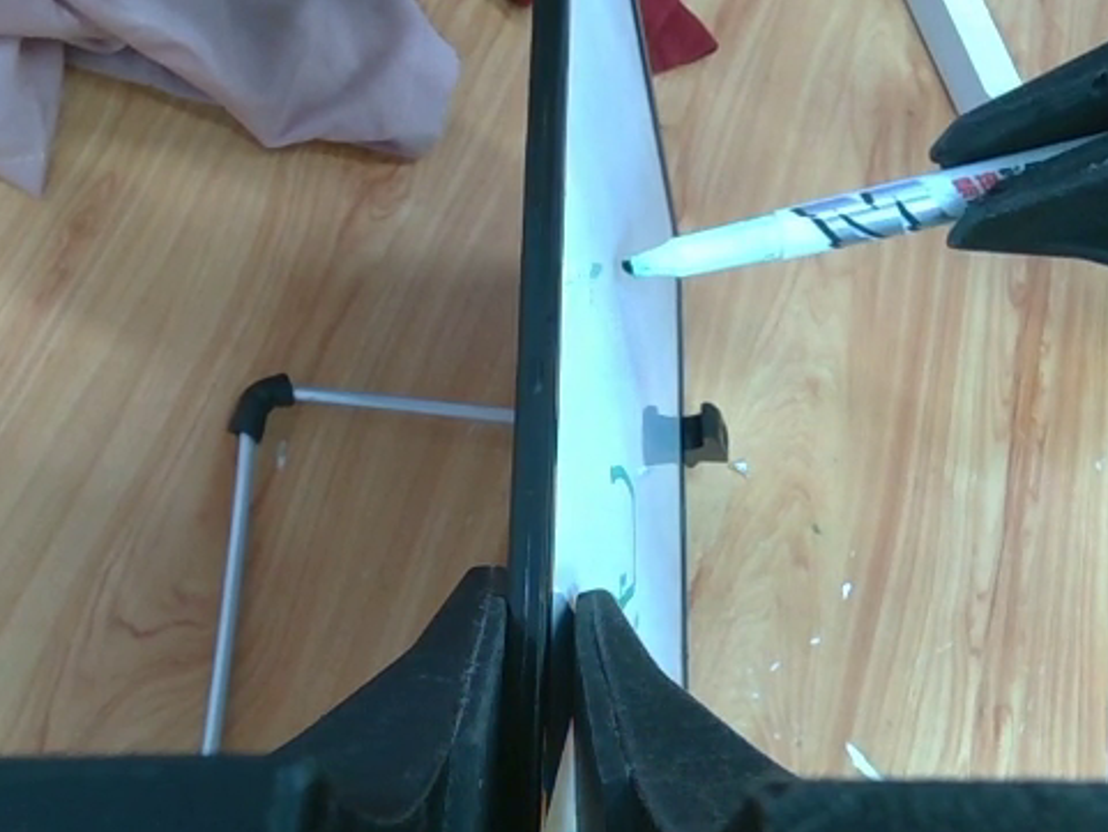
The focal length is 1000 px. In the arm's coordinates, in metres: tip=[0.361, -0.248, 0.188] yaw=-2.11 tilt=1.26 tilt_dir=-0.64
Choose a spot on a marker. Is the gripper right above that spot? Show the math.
Marker: pixel (874, 213)
Spot straight below the gripper: (367, 731)
Gap right in the image: about 0.061 m
Gap up in the image: about 0.077 m
Image right, in the arm's axes = (cos(yaw), sin(yaw)) = (cos(-2.11), sin(-2.11)) = (-0.513, -0.858)
Image up, in the arm's axes = (-sin(yaw), cos(yaw)) = (0.858, -0.513)
Move = gap right * image right + gap up * image up = 0.061 * (-0.513, -0.858) + 0.077 * (0.858, -0.513) = (0.035, -0.092) m
New position = tip + move = (0.361, -0.248) + (0.035, -0.092) = (0.396, -0.340) m
Distance to move = sqrt(0.035^2 + (-0.092)^2) = 0.098 m
Lined up (within 0.02 m)? 0.098 >= 0.02, so no
